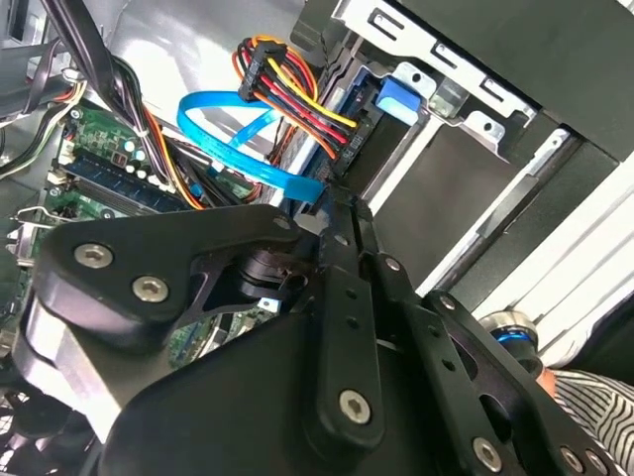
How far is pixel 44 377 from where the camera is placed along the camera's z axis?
7.5 centimetres

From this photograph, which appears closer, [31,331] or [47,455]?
[31,331]

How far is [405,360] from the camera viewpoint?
89 millimetres

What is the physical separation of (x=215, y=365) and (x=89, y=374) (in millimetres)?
20

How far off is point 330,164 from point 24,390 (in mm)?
332

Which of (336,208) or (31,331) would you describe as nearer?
(31,331)

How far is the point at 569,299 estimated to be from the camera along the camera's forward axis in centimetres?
40.8

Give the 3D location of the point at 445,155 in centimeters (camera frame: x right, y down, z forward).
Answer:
(8.8, -5.5, 26.5)

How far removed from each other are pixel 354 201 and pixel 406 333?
72 mm

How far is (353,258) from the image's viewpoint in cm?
11.2

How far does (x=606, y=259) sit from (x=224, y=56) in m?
0.40

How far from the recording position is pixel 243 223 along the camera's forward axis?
0.10m

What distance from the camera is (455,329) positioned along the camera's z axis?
0.355 feet

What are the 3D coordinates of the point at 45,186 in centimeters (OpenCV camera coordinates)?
(-22.6, -4.1, 32.6)

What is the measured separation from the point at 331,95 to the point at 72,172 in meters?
0.22

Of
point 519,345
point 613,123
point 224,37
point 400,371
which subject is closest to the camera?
point 400,371

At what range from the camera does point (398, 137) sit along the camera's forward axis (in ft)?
0.54

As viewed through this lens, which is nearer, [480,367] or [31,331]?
[31,331]

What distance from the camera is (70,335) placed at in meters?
0.07

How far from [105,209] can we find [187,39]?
0.15 metres

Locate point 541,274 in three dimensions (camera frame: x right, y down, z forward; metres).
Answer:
(0.227, 0.038, 0.392)

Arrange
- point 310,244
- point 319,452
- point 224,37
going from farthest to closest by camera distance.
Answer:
point 224,37
point 310,244
point 319,452

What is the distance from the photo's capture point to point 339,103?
163 mm
